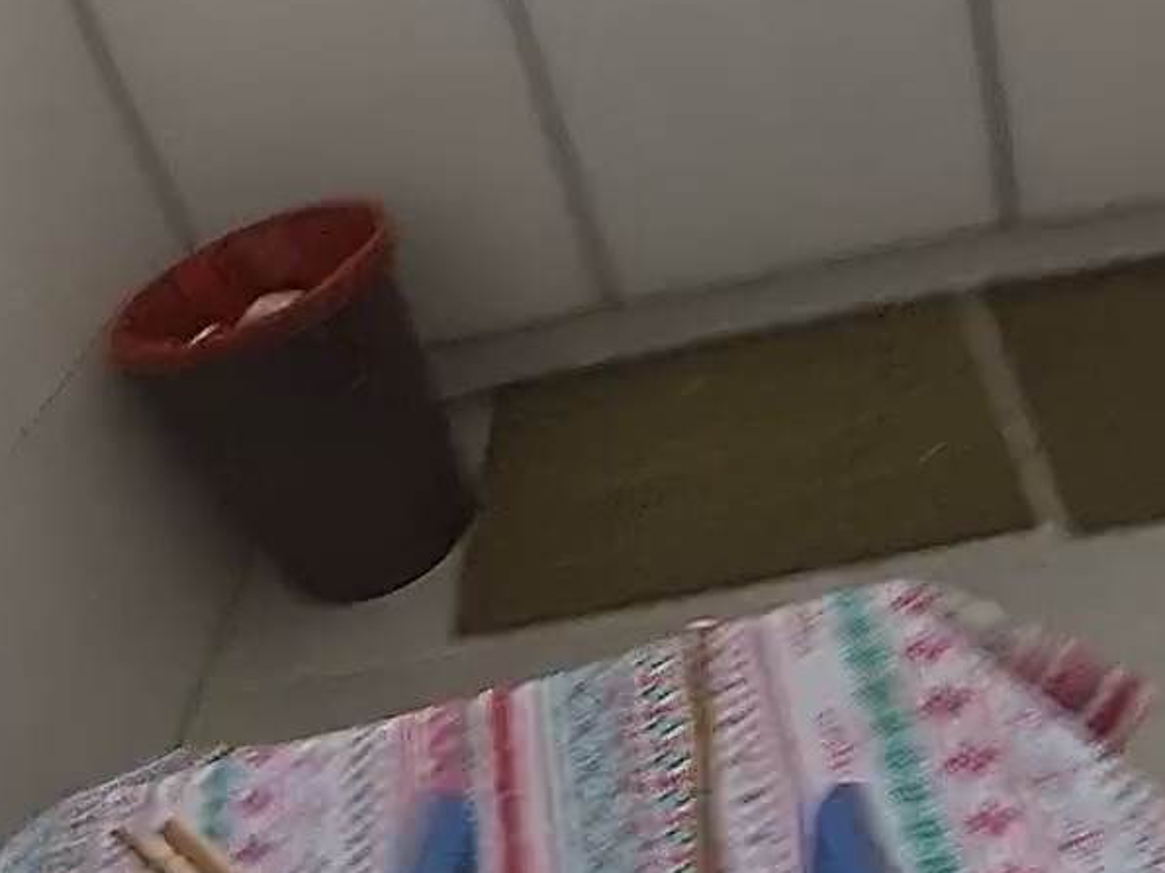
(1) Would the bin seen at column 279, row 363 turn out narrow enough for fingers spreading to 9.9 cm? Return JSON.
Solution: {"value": false}
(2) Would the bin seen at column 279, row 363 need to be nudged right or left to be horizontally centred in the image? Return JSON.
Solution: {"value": "right"}
